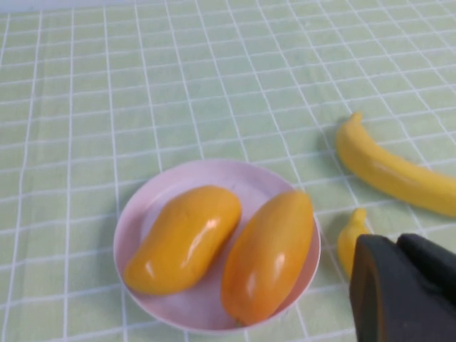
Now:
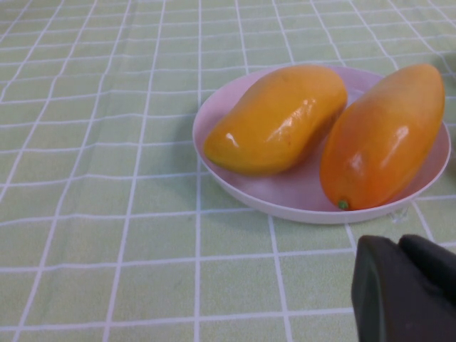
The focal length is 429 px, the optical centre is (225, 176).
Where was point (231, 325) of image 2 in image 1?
out of view
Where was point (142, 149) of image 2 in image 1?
[68, 262]
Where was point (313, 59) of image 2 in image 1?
[216, 137]
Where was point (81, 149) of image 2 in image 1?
[13, 268]
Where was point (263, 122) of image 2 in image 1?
[172, 256]
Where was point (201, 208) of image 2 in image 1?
[127, 323]
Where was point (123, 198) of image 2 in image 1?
[58, 321]
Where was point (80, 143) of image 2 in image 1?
[10, 260]
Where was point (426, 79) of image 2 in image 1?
[298, 203]
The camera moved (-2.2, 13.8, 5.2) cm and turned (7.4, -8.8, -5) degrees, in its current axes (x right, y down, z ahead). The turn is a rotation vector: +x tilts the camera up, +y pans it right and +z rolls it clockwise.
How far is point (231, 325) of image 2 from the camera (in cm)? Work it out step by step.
In image 1: out of view, so can't triangulate
Estimated depth ≈ 22.5 cm
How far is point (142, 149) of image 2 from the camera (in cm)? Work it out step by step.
In image 1: (68, 262)
Lens distortion: small
With the camera's turn undone = (68, 262) rotated by (-7.4, 8.8, 5) degrees = (126, 305)
Disparity in y = 305 − 149 = 156 px
Pixels from centre = 305 − 176 = 129 px
Depth = (focal length × move down − pixels from centre × move ahead) ÷ disparity = (429 × 13.8 − 129 × 5.2) ÷ 156 = (5920.2 − 670.8) ÷ 156 = 5249.4 ÷ 156 = 33.6 cm
